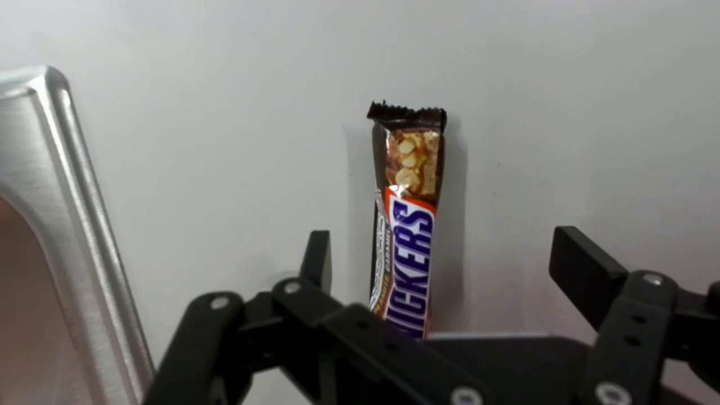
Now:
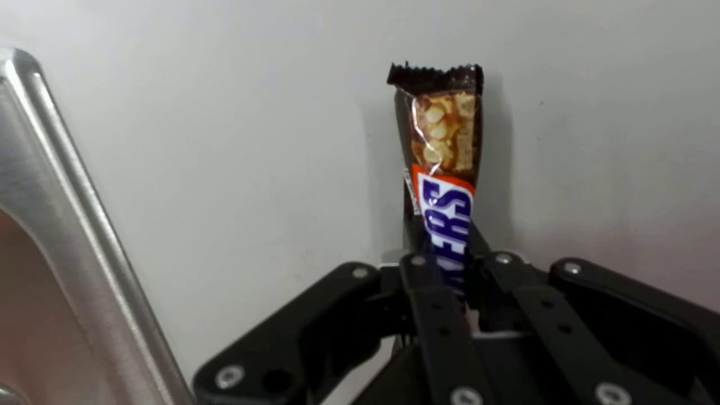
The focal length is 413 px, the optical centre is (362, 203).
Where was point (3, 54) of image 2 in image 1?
[36, 70]
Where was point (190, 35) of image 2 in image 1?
[204, 72]
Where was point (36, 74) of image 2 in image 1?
[63, 90]
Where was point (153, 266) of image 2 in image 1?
[143, 269]
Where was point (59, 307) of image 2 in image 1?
[50, 300]
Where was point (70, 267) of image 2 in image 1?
[66, 263]
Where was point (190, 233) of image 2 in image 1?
[182, 241]
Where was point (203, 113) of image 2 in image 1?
[206, 138]
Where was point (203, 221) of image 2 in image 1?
[194, 232]
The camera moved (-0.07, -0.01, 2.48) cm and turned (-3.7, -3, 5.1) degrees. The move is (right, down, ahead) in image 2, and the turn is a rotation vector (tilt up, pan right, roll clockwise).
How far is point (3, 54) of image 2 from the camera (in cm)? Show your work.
Same point in image 1: (36, 70)
Lens distortion: small
With the camera's turn undone = (36, 70) rotated by (3.7, 3, -5.1) degrees = (52, 74)
Shift in x = 52 - 3 = 49 px
Pixels from centre = 52 - 362 = -310 px
Depth = (focal length × move right - pixels from centre × move ahead) / shift = (413 × (-0.07) - (-310) × 2.48) / 49 = (-28.91 - (-768.8)) / 49 = 739.89 / 49 = 15.1 cm
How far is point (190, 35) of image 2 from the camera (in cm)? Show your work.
Same point in image 1: (204, 72)
Lens distortion: small
With the camera's turn undone = (204, 72) rotated by (3.7, 3, -5.1) degrees = (213, 59)
Shift in y = 59 - 35 = 24 px
Pixels from centre = 59 - 203 = -144 px
Depth = (focal length × move down - pixels from centre × move ahead) / shift = (413 × (-0.01) - (-144) × 2.48) / 24 = (-4.13 - (-357.12)) / 24 = 352.99 / 24 = 14.7 cm
